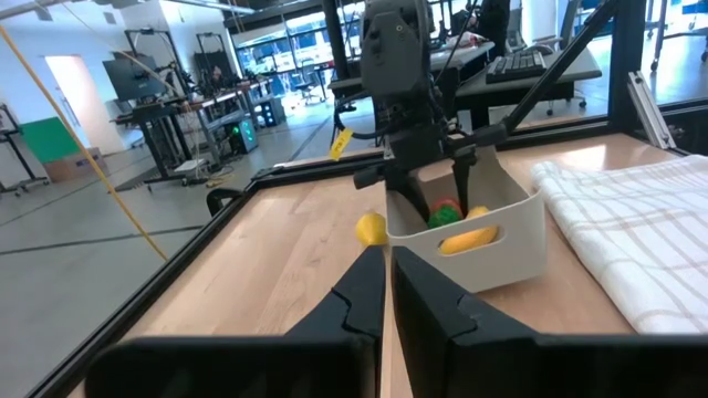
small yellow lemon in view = YES
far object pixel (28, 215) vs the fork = fork not found
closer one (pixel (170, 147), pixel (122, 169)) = pixel (170, 147)
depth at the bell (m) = not found
